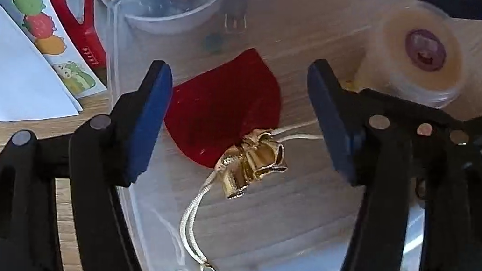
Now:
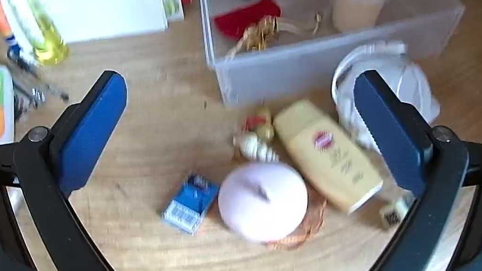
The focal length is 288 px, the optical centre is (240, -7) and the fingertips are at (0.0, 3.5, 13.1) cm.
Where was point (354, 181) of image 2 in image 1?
out of view
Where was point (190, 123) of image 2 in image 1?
out of view
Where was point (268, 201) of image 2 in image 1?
out of view
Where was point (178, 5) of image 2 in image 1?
[90, 77]
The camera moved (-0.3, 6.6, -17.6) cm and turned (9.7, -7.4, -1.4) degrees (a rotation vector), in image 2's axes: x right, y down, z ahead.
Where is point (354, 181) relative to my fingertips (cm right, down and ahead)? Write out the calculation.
Match in image 1: out of view, so can't triangulate
Depth by eye ~ 16.0 cm
Right of the camera ~ 8.0 cm
Down from the camera ~ 13.3 cm
Offset = (right, down, depth) - fingertips = (8.0, 13.3, 16.0) - (0.0, 3.5, 13.1) = (8.0, 9.8, 2.9) cm
Would closing now pinch that exact spot? no
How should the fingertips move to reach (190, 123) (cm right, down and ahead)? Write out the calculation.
Match in image 1: out of view, so can't triangulate
Depth by eye ~ 23.7 cm
Right of the camera ~ -4.5 cm
Down from the camera ~ 11.7 cm
Offset = (right, down, depth) - fingertips = (-4.5, 11.7, 23.7) - (0.0, 3.5, 13.1) = (-4.5, 8.2, 10.6) cm
Would closing now pinch that exact spot? no
